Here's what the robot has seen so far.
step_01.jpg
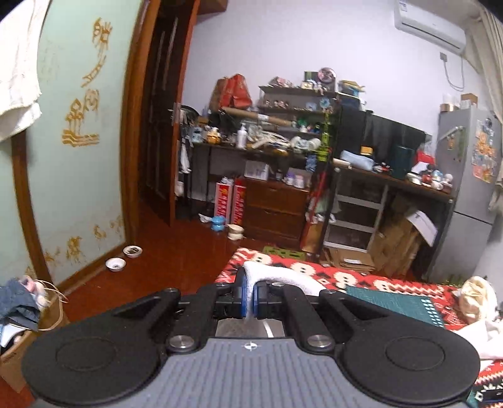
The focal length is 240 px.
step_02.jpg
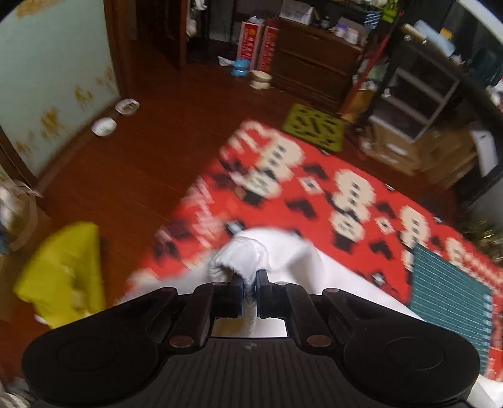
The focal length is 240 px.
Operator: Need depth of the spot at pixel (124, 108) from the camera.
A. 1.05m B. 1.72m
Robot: A
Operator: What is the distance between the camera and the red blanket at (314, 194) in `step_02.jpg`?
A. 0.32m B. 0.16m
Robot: A
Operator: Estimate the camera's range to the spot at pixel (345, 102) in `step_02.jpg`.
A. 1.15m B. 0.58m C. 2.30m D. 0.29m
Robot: A
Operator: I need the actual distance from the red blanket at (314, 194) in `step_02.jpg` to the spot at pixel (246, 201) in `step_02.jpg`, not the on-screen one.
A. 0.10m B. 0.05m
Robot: A
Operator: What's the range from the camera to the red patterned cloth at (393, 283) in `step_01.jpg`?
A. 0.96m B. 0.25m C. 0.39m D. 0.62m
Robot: D
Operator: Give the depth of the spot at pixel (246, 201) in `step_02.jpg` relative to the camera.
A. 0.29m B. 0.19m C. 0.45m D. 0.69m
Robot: A
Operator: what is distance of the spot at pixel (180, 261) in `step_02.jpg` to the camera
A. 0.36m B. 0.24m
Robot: B
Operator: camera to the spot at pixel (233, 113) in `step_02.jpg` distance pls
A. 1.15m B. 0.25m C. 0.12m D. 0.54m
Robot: A
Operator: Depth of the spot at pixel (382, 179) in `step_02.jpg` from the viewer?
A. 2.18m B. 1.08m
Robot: B
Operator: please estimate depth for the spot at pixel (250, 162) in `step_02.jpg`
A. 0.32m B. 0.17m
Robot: A
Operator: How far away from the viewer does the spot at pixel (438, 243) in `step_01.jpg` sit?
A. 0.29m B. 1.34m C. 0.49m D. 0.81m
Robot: B
